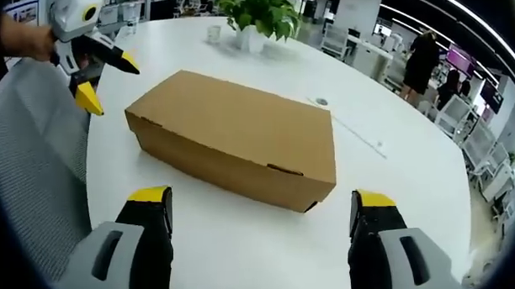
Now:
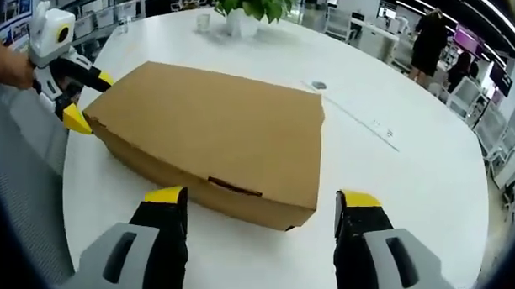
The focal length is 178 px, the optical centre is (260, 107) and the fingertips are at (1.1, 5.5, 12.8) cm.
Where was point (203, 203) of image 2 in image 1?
[231, 189]
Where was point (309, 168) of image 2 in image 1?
[328, 159]
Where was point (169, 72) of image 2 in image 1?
[197, 80]
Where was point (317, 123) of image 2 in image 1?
[328, 129]
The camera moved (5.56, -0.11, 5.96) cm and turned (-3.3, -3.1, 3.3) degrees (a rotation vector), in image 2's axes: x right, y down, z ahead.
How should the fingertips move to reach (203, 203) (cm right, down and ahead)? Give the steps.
Same point in image 1: (231, 189)
Lens distortion: too large to triangulate
Estimated depth ≈ 16.9 cm
Right of the camera ≈ -6.3 cm
Down from the camera ≈ 10.7 cm
From the fingertips = (right, down, depth) - fingertips = (-6.3, 10.7, 16.9) - (1.1, 5.5, 12.8) = (-7.4, 5.2, 4.1) cm
Is that point where the fingertips would close? no
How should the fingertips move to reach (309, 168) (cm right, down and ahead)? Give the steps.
Same point in image 1: (328, 159)
Lens distortion: too large to triangulate
Estimated depth ≈ 13.3 cm
Right of the camera ≈ 3.9 cm
Down from the camera ≈ 4.9 cm
From the fingertips = (right, down, depth) - fingertips = (3.9, 4.9, 13.3) - (1.1, 5.5, 12.8) = (2.8, -0.6, 0.5) cm
Is that point where the fingertips would close? maybe
